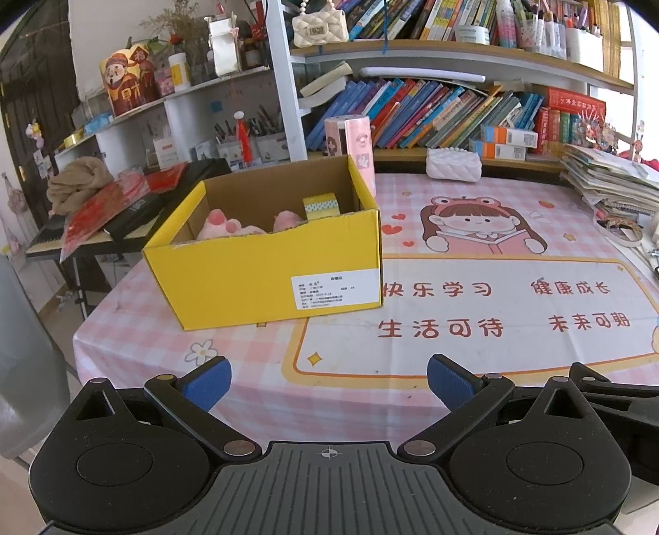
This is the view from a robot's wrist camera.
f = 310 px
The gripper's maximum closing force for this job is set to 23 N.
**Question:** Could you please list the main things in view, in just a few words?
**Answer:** Box, plush toys, books, shelves, tablecloth, chair

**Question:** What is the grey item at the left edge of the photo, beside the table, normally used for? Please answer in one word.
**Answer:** Sitting

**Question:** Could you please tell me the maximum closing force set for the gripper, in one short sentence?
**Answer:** The maximum closing force is set to 23 N.

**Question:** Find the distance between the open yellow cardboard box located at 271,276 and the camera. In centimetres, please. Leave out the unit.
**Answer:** 29.6

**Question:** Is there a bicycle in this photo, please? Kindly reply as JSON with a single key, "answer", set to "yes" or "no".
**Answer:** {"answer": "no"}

